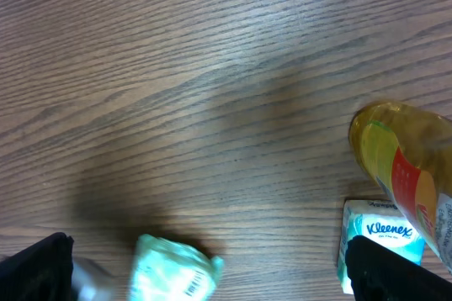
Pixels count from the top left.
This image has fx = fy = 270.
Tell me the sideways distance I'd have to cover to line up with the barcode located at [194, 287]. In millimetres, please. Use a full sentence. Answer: The left/right gap between the gripper fingers and the barcode located at [194, 287] measures 20 millimetres to the left.
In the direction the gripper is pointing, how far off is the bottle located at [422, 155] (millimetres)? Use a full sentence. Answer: The fingertips would come level with the bottle located at [422, 155] after a forward move of 35 millimetres.
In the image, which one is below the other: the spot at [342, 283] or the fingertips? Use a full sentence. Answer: In the image, the spot at [342, 283] is below the fingertips.
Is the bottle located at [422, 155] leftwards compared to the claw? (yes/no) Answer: no
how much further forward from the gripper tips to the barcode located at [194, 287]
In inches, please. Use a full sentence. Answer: Projected onto the approach axis, the distance from the fingertips to the barcode located at [194, 287] comes to 4 inches.
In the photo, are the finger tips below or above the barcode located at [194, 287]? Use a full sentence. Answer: The finger tips appear above the barcode located at [194, 287] in the photo.
